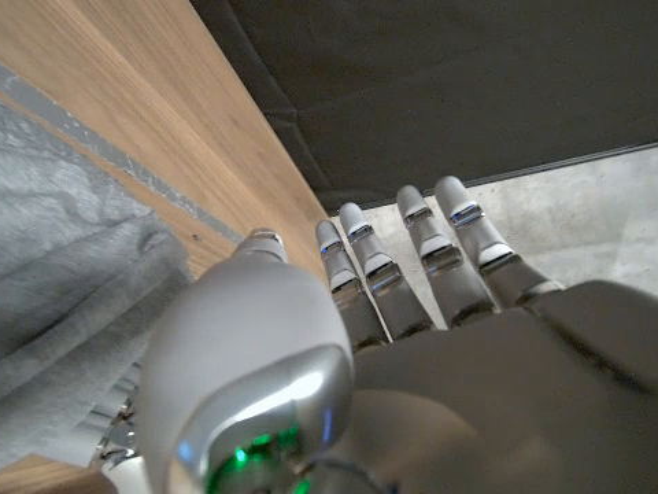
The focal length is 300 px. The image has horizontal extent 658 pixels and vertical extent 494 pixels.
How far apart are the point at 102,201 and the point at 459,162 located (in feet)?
2.390

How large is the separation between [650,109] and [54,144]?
0.955 metres

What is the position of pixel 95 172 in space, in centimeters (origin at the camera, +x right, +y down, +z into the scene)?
(-18.2, -5.3, 24.2)

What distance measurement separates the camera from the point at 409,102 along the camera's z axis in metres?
0.580

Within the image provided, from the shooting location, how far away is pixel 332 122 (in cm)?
62.0

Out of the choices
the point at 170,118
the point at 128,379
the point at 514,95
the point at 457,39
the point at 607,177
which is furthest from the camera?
the point at 607,177

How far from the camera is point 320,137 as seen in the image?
2.142ft

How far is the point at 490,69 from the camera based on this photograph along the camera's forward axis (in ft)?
1.725

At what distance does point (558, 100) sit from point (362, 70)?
0.392 metres

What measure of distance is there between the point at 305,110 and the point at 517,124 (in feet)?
1.459

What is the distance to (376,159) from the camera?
28.62 inches

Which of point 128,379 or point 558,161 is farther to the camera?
point 558,161

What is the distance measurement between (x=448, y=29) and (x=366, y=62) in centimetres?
12.6

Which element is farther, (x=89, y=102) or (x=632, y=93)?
(x=632, y=93)

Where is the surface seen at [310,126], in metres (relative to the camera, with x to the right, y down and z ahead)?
(-0.037, -0.222, 0.628)

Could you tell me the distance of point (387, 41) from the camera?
1.565ft

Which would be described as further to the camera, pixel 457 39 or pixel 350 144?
pixel 350 144

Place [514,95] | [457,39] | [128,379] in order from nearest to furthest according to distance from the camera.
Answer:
1. [128,379]
2. [457,39]
3. [514,95]

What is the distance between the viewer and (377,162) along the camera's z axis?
737 mm

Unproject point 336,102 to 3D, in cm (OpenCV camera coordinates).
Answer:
(1.4, -24.5, 57.4)

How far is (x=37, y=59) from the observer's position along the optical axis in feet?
0.775

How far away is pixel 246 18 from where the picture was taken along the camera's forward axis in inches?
17.52

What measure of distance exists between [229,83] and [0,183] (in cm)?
38.1
